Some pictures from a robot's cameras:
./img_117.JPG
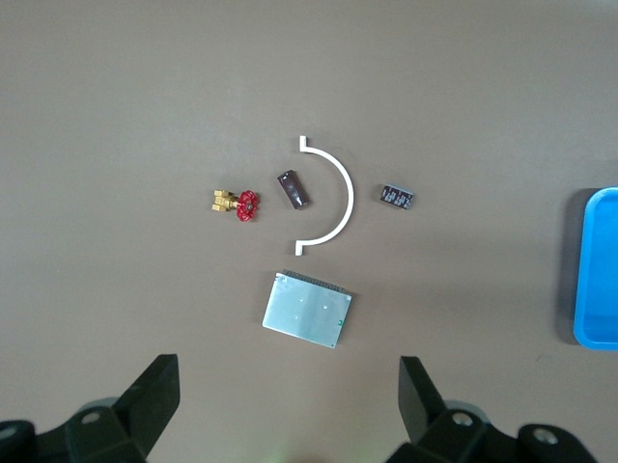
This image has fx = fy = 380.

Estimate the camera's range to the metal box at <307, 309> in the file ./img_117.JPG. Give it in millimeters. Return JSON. {"value_mm": 628}
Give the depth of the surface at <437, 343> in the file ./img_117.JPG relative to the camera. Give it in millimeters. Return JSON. {"value_mm": 655}
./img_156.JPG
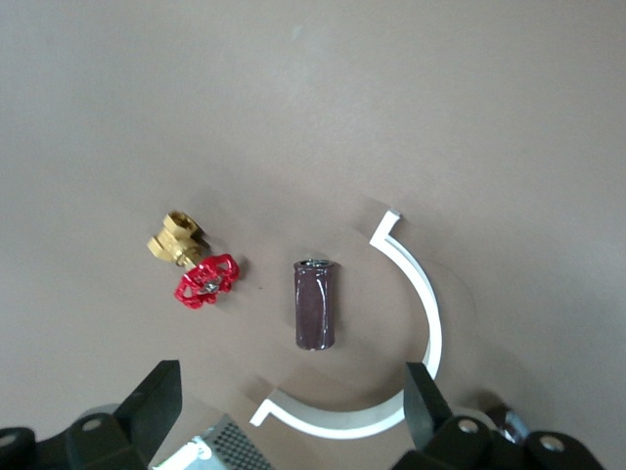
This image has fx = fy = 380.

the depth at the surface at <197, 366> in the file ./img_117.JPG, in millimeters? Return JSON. {"value_mm": 700}
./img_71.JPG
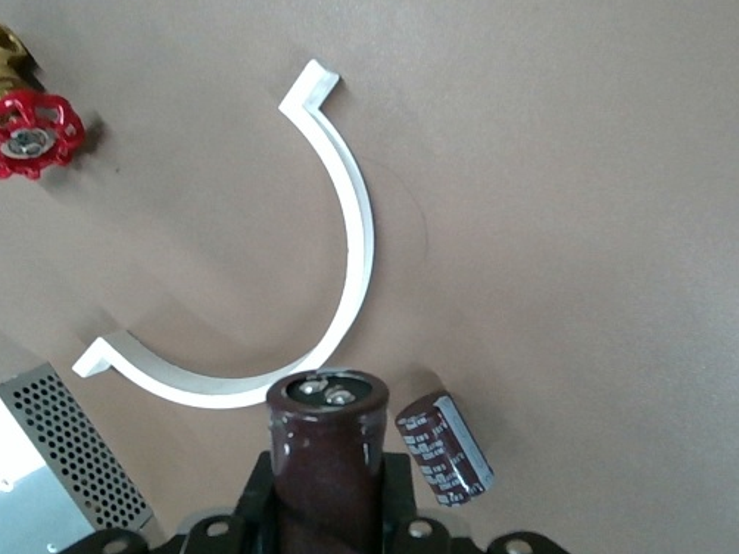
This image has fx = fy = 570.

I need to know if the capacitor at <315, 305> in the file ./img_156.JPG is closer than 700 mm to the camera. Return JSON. {"value": true}
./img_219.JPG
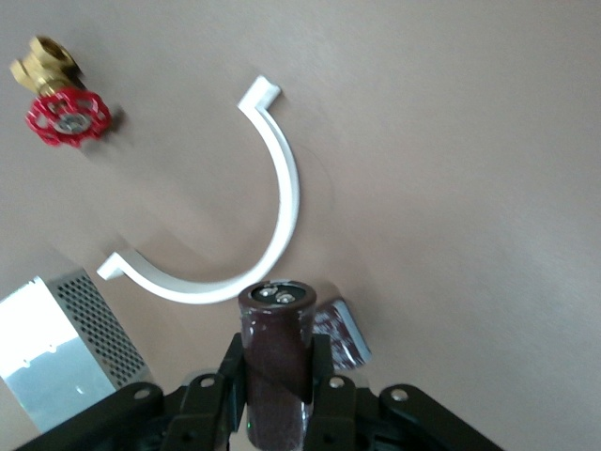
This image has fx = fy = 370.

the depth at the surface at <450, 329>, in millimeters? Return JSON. {"value_mm": 265}
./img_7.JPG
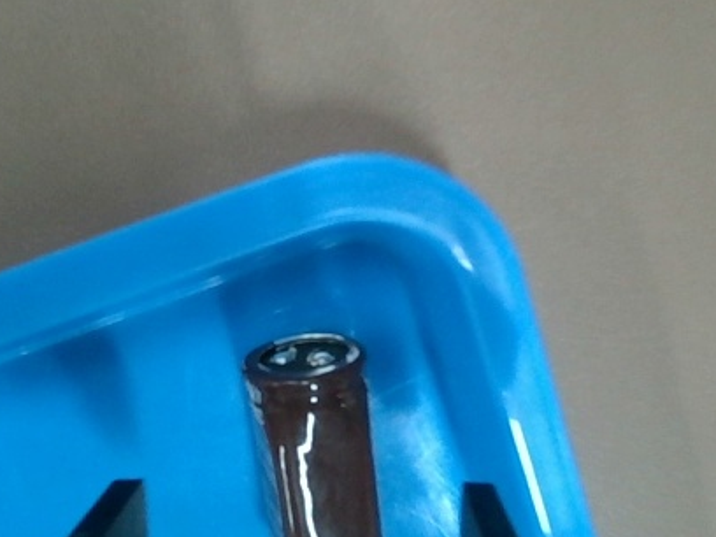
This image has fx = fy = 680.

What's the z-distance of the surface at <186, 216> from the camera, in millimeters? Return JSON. {"value_mm": 131}
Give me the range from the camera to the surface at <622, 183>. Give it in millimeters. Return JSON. {"value_mm": 174}
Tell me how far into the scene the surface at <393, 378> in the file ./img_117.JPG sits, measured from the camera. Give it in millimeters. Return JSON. {"value_mm": 671}
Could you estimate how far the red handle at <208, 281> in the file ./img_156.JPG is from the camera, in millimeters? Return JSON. {"value_mm": 279}
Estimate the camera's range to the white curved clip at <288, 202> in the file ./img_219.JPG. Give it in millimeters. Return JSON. {"value_mm": 246}
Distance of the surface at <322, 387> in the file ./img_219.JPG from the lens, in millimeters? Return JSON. {"value_mm": 115}
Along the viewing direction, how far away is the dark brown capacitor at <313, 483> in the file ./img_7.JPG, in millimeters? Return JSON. {"value_mm": 157}
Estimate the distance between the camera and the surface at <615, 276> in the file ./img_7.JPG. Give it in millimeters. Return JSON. {"value_mm": 180}
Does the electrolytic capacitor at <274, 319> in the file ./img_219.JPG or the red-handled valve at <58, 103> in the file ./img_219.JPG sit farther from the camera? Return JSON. {"value": "red-handled valve"}
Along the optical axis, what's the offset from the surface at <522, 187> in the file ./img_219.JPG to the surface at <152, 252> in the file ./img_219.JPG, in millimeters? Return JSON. {"value_mm": 62}
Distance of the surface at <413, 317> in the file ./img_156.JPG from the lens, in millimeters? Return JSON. {"value_mm": 279}
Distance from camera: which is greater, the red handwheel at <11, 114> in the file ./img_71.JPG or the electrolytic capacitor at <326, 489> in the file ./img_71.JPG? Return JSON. {"value": "red handwheel"}
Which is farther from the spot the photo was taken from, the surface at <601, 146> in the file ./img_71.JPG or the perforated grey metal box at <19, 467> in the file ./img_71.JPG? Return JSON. {"value": "perforated grey metal box at <19, 467> in the file ./img_71.JPG"}
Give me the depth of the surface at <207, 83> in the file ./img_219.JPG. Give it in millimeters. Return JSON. {"value_mm": 260}
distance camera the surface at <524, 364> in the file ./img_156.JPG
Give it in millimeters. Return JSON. {"value_mm": 263}
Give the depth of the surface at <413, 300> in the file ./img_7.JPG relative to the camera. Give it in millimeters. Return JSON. {"value_mm": 170}
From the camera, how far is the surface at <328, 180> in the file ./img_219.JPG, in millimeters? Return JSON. {"value_mm": 259}
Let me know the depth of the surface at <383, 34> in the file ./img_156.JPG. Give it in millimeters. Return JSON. {"value_mm": 258}
